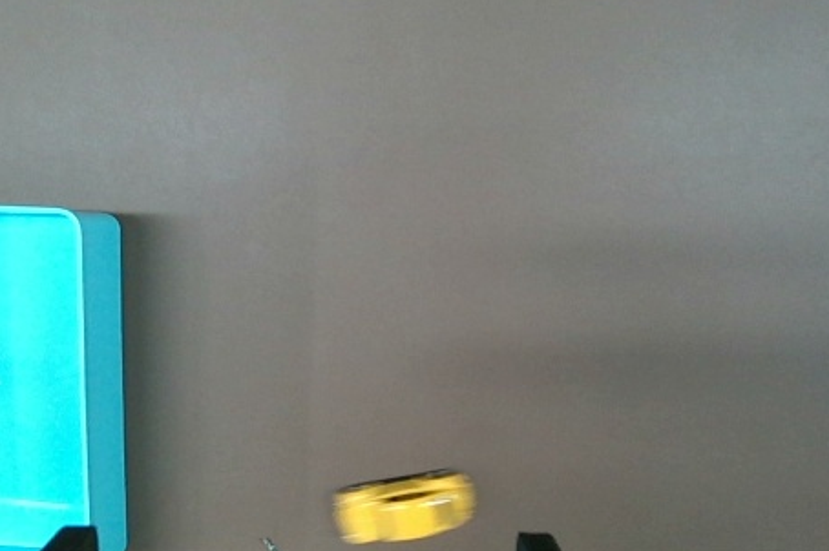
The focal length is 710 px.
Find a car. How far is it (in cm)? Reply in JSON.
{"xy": [404, 509], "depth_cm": 58.4}
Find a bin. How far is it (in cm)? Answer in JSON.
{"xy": [103, 389], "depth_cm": 55.2}
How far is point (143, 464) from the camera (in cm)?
62.0
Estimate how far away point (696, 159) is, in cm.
55.4
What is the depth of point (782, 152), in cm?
55.0
